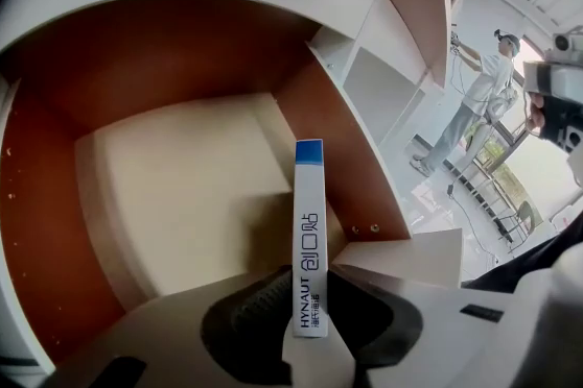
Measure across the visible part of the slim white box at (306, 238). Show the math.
True size: about 2.2 cm
Edges: (293, 238), (326, 238)
Size in the image = 326 - 293 = 33 px
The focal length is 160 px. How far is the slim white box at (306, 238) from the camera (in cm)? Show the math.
Depth = focal length * true size / size in the image = 160 * 2.2 / 33 = 10.7 cm
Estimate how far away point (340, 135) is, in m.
0.175
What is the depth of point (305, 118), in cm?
20.0
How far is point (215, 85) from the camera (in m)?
0.154
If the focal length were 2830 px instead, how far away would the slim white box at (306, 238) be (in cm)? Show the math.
Depth = focal length * true size / size in the image = 2830 * 2.2 / 33 = 188.7 cm
